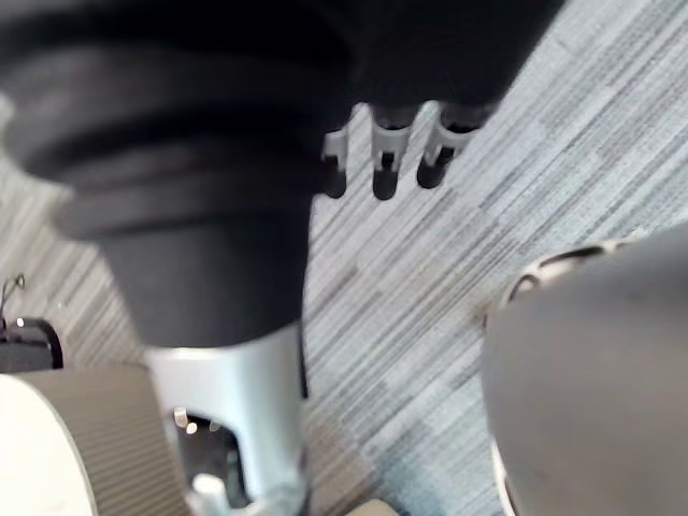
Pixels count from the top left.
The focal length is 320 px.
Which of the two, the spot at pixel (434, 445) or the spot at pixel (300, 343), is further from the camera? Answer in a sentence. Measured from the camera, the farther of the spot at pixel (434, 445) and the spot at pixel (300, 343) is the spot at pixel (434, 445).
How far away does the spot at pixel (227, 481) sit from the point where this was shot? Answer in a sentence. Measured from the camera, the spot at pixel (227, 481) is 7.8 centimeters away.
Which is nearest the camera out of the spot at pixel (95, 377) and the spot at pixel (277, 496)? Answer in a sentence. When the spot at pixel (95, 377) and the spot at pixel (277, 496) are compared by distance to the camera, the closer is the spot at pixel (277, 496).
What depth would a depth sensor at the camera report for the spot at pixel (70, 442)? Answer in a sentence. The z-distance from the camera to the spot at pixel (70, 442) is 53.9 centimeters.
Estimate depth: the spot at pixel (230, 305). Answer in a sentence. The range from the camera to the spot at pixel (230, 305) is 5.5 centimeters.
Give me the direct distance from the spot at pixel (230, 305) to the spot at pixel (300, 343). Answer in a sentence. distance from the spot at pixel (230, 305) to the spot at pixel (300, 343) is roughly 1.9 centimeters
